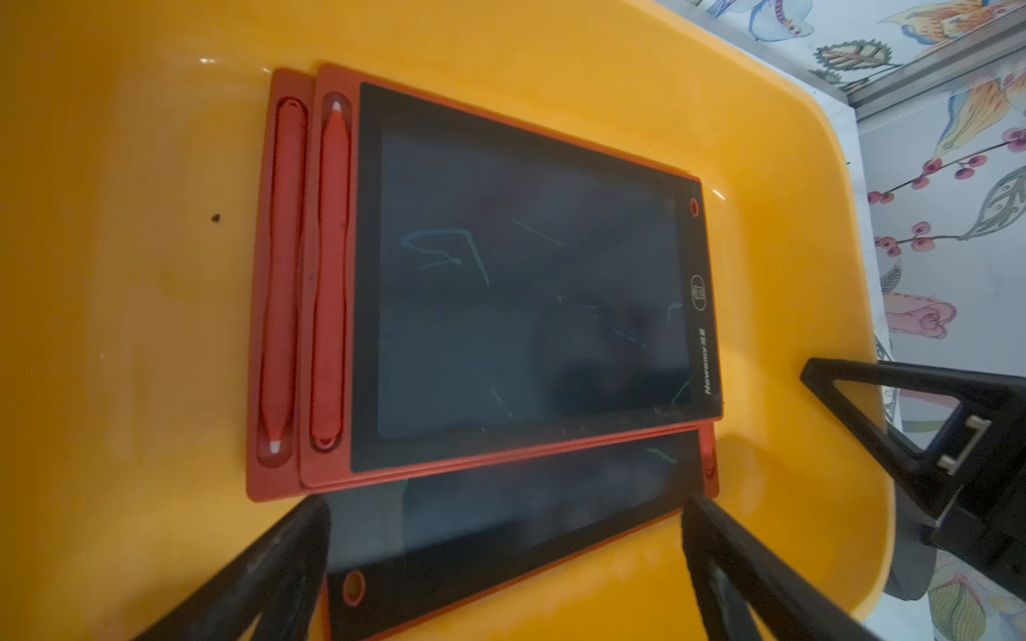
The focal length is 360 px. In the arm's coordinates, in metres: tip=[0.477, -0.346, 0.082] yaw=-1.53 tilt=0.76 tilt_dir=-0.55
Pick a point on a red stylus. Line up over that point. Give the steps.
Red stylus: at (290, 127)
Going straight down, the gripper lands at: (444, 467)
Gap right in the image: about -0.060 m
Gap up in the image: about 0.117 m
Image right, in the arm's axes = (cos(yaw), sin(yaw)) = (cos(-1.53), sin(-1.53)) = (0.041, -0.999)
Image up, in the arm's axes = (-sin(yaw), cos(yaw)) = (0.999, 0.041)
Move = gap right * image right + gap up * image up = -0.060 * (0.041, -0.999) + 0.117 * (0.999, 0.041) = (0.114, 0.065) m
Target = tip + move = (0.477, -0.346) + (0.114, 0.065) = (0.591, -0.281) m
Length of the move = sqrt(0.114^2 + 0.065^2) = 0.131 m
Lined up before moving (within 0.02 m)? 0.131 >= 0.02, so no
